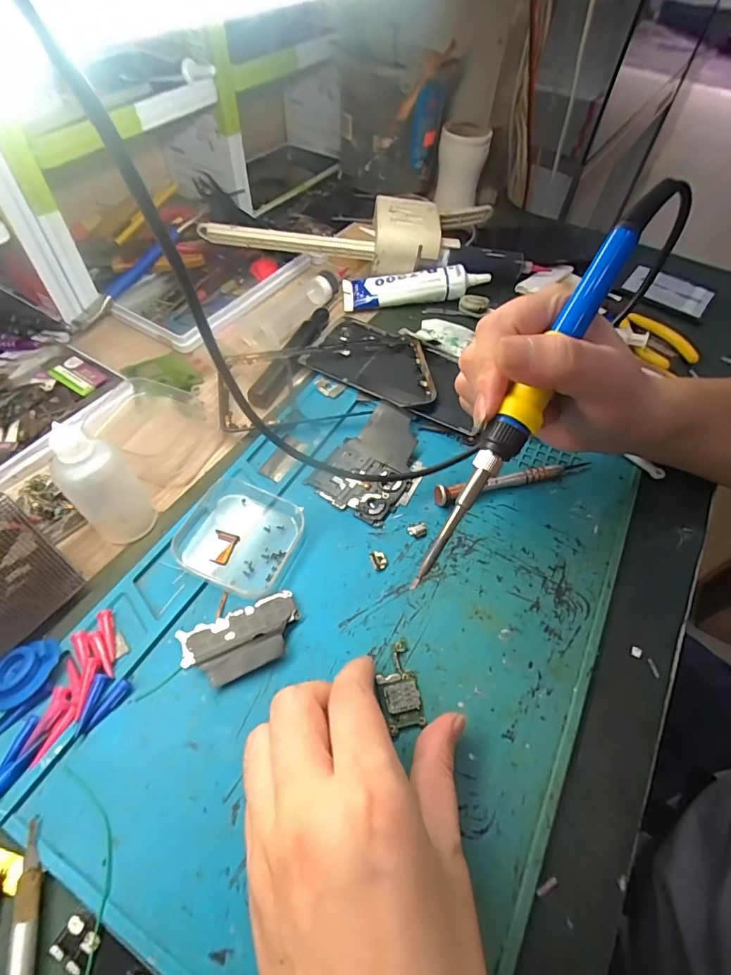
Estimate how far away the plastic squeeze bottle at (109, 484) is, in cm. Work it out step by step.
Opposite edges: (52, 424), (147, 534)
True size ≈ 8.1 cm
Apparent size = √((147 − 52)² + (534 − 424)²) = 145 px
Focal length ≈ 460 px
Depth = focal length × true size ÷ apparent size = 460 × 8.1 ÷ 145 = 25.7 cm
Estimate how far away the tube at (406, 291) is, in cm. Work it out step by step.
Opposite edges: (342, 297), (491, 277)
True size ≈ 14.1 cm
Apparent size = √((491 − 342)² + (297 − 277)²) = 150 px
Depth = focal length × true size ÷ apparent size = 460 × 14.1 ÷ 150 = 43.2 cm
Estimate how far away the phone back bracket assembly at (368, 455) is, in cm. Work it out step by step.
Opposite edges: (410, 418), (329, 504)
True size ≈ 8.0 cm
Apparent size = √((410 − 329)² + (504 − 418)²) = 118 px
Depth = focal length × true size ÷ apparent size = 460 × 8.0 ÷ 118 = 31.2 cm
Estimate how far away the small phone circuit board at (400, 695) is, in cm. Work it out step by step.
Opposite edges: (395, 643), (422, 728)
True size ≈ 4.5 cm
Apparent size = √((422 − 395)² + (728 − 643)²) = 89 px
Depth = focal length × true size ÷ apparent size = 460 × 4.5 ÷ 89 = 23.3 cm
